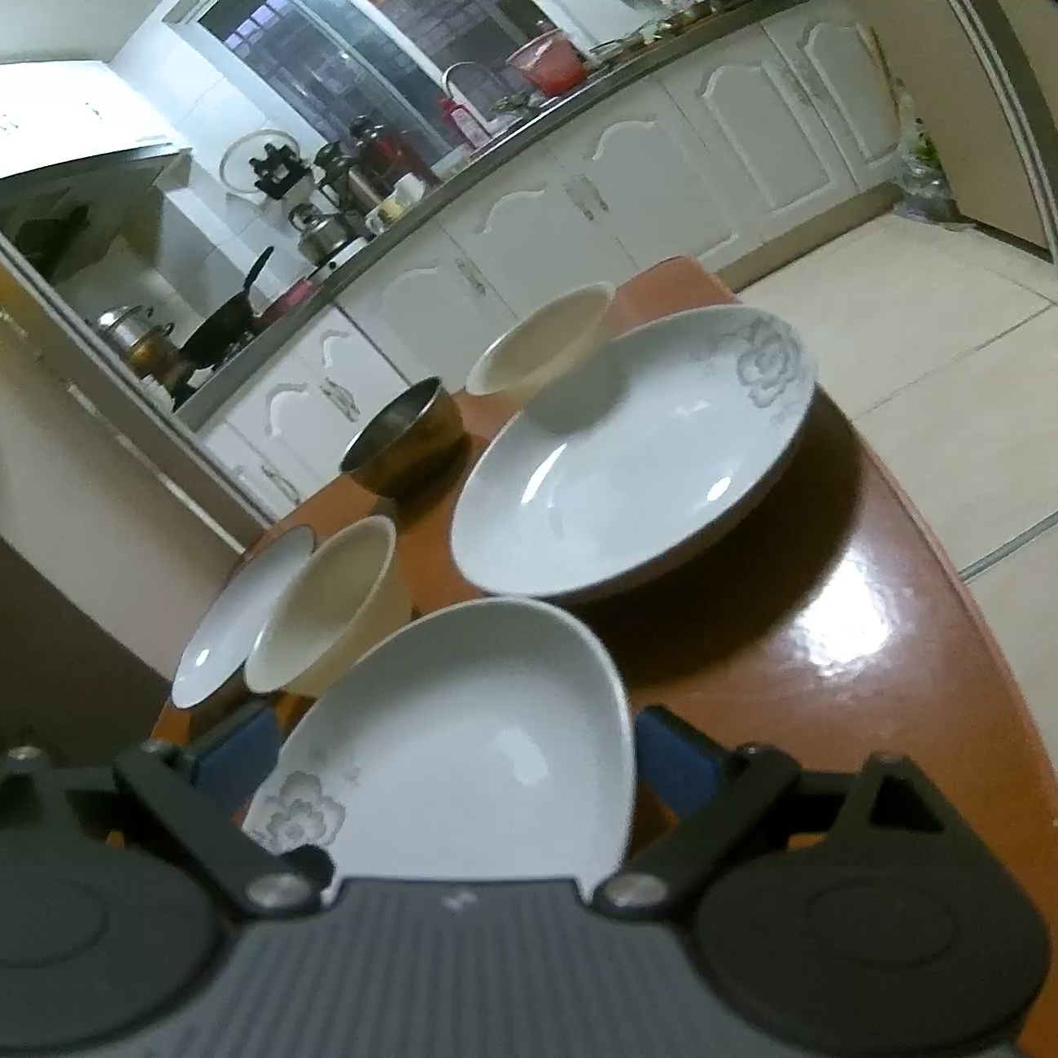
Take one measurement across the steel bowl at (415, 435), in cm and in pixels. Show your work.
Actual span ≈ 8.2 cm
Opposite edges: (361, 485), (454, 401)
Span in pixels = √((454 - 361)² + (485 - 401)²) = 125 px
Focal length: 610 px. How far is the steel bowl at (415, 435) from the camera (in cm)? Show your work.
Depth = focal length · actual span / span in pixels = 610 · 8.2 / 125 = 40.0 cm
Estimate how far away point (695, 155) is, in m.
1.210
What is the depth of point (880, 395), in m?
0.857
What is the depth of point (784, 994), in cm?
4.0
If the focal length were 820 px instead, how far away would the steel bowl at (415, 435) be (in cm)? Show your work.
Depth = focal length · actual span / span in pixels = 820 · 8.2 / 125 = 53.8 cm
